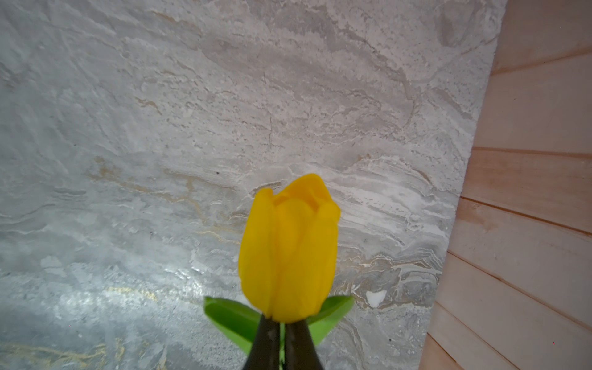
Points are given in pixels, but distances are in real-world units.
The point at column 41, row 100 is how far from the point at column 110, row 332?
=> About 6.1 inches apart.
In this picture, how far from the camera is the point at column 242, row 184?
=> Maybe 5.9 inches.
Figure out whether the point at column 110, row 332 or the point at column 41, row 100 is nearer the camera.
=> The point at column 41, row 100 is closest.
Tell me the distance from the viewpoint to the point at column 224, row 115.
=> Somewhere near 5.4 inches.
Along the viewing direction, how far away is the point at column 145, row 213?
=> 5.6 inches, roughly.
Judging by depth only, is the point at column 225, row 271 nearer to the viewer than the point at column 217, row 75? (Y/N)
=> N
